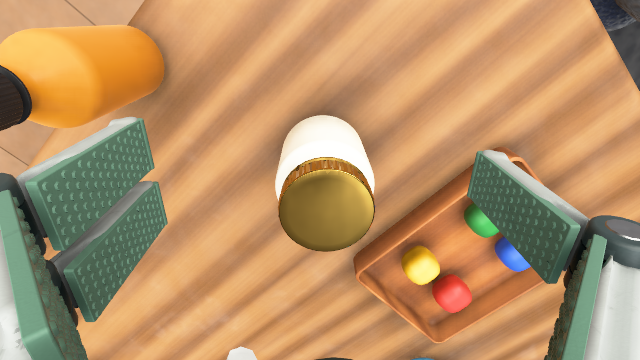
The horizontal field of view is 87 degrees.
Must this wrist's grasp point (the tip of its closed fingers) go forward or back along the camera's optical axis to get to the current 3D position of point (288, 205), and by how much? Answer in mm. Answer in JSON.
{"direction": "forward", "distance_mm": 26}

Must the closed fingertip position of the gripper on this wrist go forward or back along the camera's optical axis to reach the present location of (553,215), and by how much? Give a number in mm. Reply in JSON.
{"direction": "back", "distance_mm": 56}

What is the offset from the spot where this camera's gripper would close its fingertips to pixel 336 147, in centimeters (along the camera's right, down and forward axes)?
(1.3, -1.8, 4.2)

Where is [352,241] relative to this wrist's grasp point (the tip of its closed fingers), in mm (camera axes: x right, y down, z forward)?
(23, 43, 38)

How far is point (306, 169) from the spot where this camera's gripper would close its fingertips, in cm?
2.2

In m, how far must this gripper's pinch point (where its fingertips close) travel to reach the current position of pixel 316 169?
0.018

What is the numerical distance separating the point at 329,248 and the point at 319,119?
10.4 cm

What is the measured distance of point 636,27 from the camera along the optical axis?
3.232 ft

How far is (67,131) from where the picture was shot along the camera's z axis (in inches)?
11.14

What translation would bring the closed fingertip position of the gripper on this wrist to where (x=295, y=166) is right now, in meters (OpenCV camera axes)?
(-0.014, -0.006, 0.041)

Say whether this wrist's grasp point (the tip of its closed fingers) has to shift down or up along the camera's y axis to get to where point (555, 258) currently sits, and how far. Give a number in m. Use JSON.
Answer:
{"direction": "down", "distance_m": 0.031}

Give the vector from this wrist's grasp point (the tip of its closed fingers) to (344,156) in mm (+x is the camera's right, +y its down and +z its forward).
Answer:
(18, -12, 40)

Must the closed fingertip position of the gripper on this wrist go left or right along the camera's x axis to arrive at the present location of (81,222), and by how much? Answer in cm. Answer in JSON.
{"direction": "left", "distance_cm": 8.3}

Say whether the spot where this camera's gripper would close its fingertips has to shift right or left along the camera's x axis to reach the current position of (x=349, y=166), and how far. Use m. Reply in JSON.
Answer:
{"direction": "right", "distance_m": 0.020}

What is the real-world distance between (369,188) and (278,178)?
0.064m

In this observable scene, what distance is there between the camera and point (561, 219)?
116 mm

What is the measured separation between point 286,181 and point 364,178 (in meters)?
0.048

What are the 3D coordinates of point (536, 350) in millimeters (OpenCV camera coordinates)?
(269, 212, 416)

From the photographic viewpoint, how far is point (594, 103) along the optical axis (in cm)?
28.1

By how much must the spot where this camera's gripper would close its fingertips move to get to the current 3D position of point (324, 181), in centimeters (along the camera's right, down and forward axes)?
(0.5, 0.4, 1.9)
